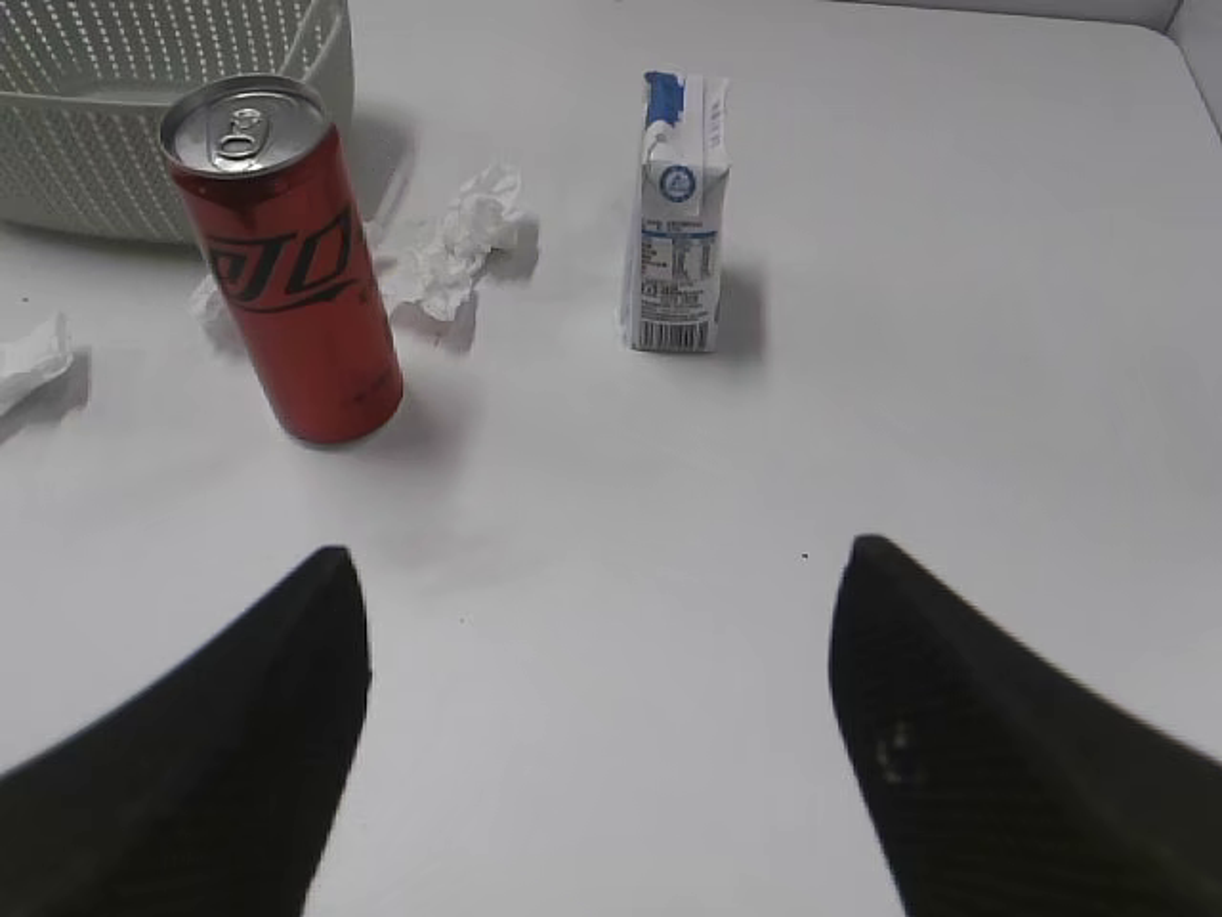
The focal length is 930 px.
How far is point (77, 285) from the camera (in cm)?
44.9
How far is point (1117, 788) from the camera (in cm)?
6.8
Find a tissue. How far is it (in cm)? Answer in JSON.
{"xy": [35, 358], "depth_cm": 40.3}
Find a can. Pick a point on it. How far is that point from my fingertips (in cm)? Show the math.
Where the fingertips would meet: at (606, 620), depth: about 12.1 cm
Can: at (252, 151), depth: about 29.5 cm
Ahead = object depth - fingertip depth = 29.5 - 12.1 = 17.4 cm
Right of the fingertips: about -11.2 cm
Down from the fingertips: about -11.1 cm
Distance = sqrt(ahead^2 + right^2 + down^2) = sqrt(17.4^2 + (-11.2)^2 + (-11.1)^2) = 23.5 cm
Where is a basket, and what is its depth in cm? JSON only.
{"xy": [96, 71], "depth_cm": 55.0}
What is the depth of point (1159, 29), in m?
0.626
